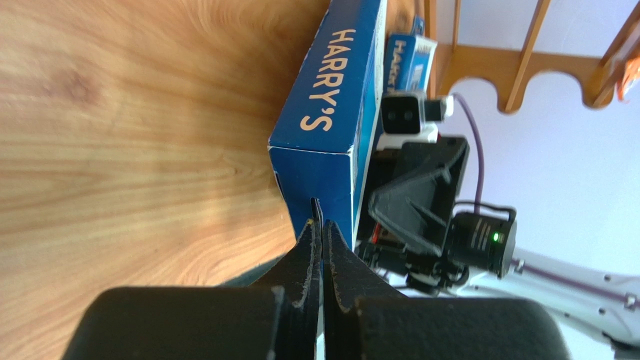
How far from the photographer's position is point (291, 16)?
0.21m

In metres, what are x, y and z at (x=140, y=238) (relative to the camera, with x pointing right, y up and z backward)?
(-0.089, -0.027, -0.157)

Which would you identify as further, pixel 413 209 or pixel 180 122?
pixel 413 209

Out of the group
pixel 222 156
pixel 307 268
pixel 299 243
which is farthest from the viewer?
pixel 222 156

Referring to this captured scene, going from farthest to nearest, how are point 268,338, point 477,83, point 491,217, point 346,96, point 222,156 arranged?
point 477,83, point 491,217, point 222,156, point 346,96, point 268,338

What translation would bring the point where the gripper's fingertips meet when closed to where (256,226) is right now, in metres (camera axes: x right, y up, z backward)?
(-0.051, -0.014, -0.097)

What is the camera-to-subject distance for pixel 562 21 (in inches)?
26.92

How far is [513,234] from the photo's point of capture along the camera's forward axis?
0.30 m

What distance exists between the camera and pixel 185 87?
157mm

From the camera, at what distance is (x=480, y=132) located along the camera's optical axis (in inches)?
28.74

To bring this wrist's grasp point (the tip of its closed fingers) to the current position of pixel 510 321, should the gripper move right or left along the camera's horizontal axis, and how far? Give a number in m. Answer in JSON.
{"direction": "right", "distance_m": 0.019}

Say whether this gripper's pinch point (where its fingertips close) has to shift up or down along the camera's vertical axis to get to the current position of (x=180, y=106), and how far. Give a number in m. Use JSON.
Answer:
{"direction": "up", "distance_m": 0.056}

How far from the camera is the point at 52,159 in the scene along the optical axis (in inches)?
4.54

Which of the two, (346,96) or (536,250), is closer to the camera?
(346,96)

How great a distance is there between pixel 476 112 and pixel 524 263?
1.463 feet

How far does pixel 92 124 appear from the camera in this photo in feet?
0.41

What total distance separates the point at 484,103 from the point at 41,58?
2.479 ft

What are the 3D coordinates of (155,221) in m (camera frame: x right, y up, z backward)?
(-0.085, -0.019, -0.162)

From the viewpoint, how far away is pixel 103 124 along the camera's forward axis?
12.8 centimetres

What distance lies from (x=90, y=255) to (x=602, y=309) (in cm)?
44.6

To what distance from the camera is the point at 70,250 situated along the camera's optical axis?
5.07 inches

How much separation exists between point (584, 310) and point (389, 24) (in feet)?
1.24

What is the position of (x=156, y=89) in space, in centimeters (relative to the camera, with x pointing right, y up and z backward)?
(-7.5, 4.2, -14.4)

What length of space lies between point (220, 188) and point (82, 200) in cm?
7.7

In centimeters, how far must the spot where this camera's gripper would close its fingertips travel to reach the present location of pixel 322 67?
8.0

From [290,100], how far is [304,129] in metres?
0.02

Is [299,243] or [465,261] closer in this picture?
[299,243]
